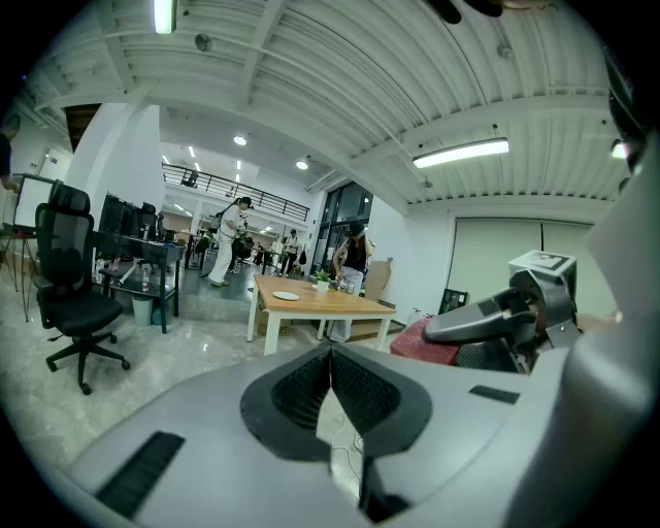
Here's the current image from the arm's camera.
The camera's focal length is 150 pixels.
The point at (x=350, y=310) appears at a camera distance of 99.5 centimeters.
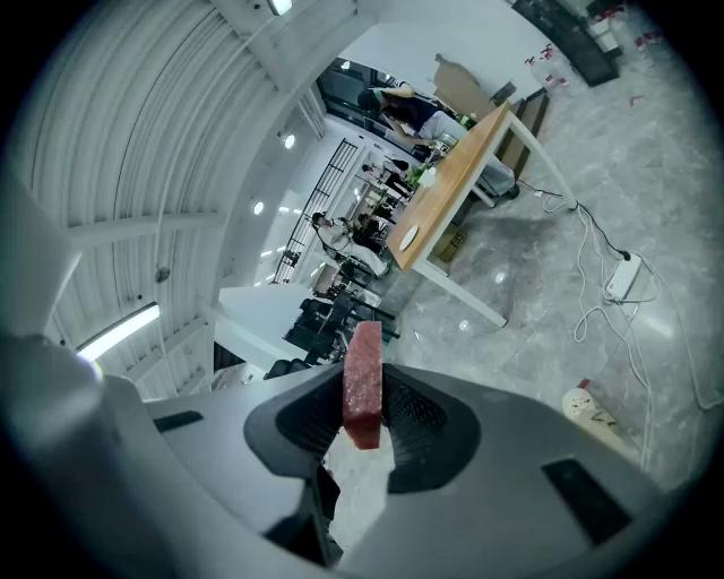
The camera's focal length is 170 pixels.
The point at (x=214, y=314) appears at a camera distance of 242.3 centimeters.
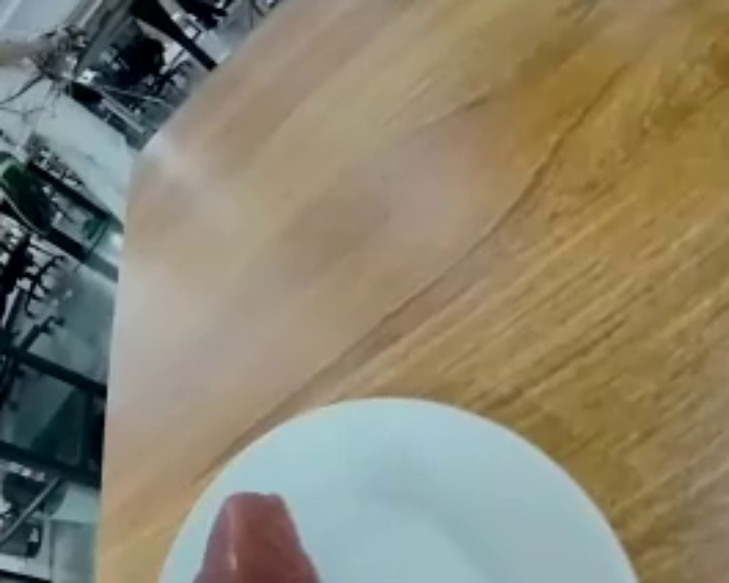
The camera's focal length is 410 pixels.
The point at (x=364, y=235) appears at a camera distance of 20.9 centimeters.
